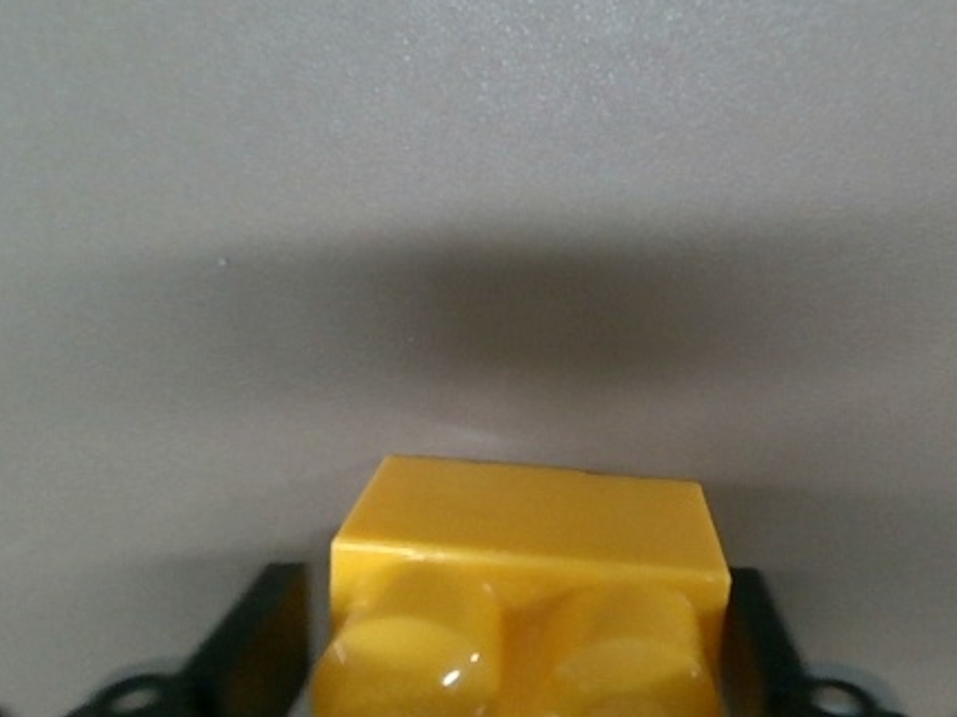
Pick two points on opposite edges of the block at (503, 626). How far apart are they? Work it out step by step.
True size ≈ 6.0 cm
Opposite edges: (331, 616), (717, 639)
Size in the image = sqrt((717 - 331)^2 + (639 - 616)^2) = 387 px
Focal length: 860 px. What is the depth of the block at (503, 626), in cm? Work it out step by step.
Depth = focal length * true size / size in the image = 860 * 6.0 / 387 = 13.3 cm
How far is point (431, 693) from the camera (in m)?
0.118
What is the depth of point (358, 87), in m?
0.155
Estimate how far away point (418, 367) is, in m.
0.164
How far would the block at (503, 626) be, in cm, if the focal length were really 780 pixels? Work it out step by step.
Depth = focal length * true size / size in the image = 780 * 6.0 / 387 = 12.1 cm
